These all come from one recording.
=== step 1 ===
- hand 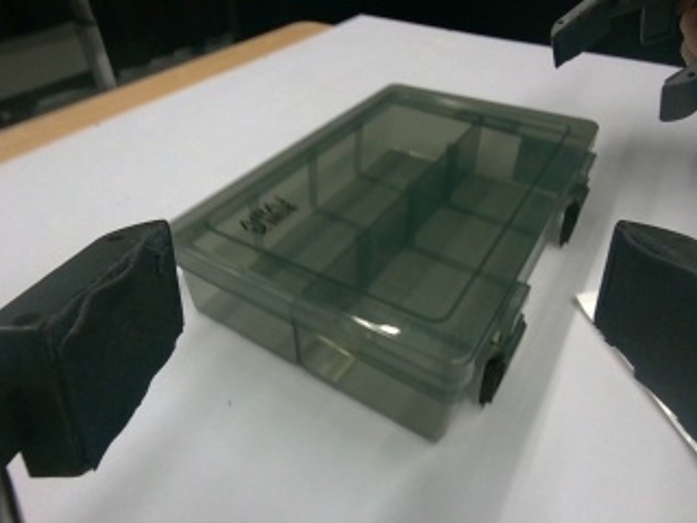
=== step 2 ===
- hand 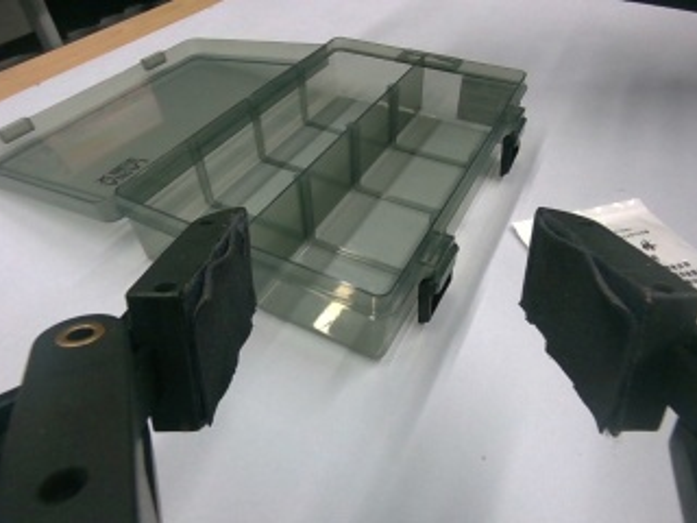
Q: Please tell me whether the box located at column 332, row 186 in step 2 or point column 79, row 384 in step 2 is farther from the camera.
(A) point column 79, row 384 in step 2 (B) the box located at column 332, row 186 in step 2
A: B
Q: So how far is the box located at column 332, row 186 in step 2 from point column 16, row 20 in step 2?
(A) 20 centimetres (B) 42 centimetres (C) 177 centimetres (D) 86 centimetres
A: C
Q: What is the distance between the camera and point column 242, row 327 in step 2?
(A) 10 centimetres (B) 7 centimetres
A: A
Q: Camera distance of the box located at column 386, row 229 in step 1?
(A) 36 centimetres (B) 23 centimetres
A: B
